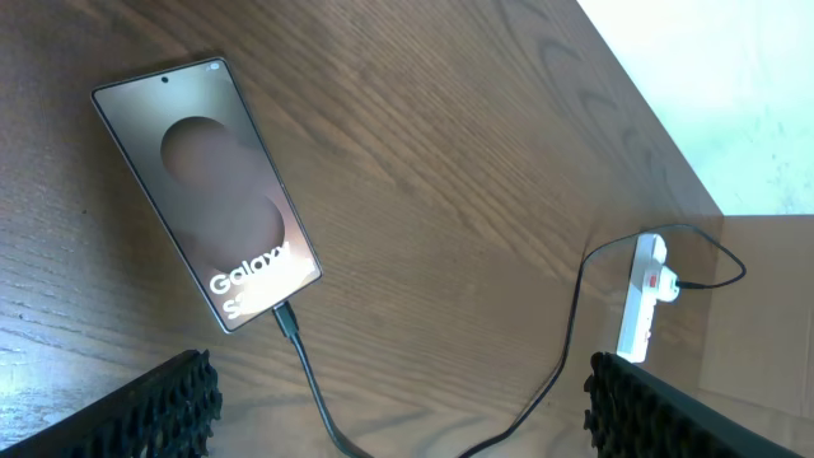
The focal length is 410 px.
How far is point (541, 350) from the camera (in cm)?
51.6
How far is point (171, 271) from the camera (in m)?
0.251
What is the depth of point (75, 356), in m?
0.223
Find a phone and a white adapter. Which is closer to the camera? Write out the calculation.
Phone: at (173, 112), depth ≈ 24.1 cm
White adapter: at (651, 286), depth ≈ 63.5 cm
Comparison: 24.1 < 63.5
Answer: phone
